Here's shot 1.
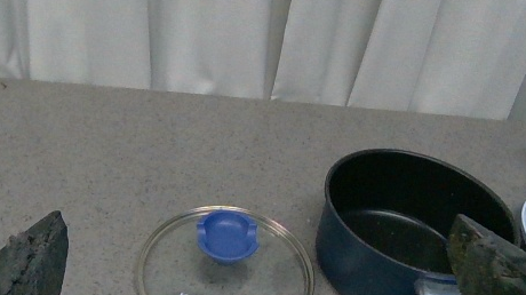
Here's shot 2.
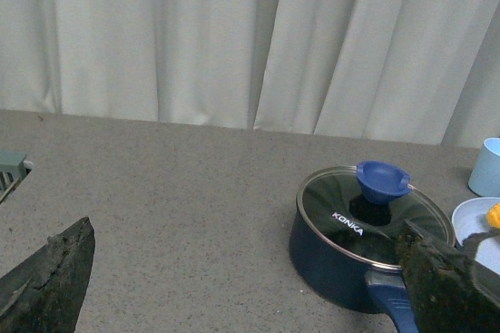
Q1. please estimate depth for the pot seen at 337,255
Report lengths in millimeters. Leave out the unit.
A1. 366

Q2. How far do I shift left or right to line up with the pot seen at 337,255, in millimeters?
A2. 120 right

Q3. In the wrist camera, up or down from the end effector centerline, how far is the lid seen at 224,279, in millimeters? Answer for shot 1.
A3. 261 down

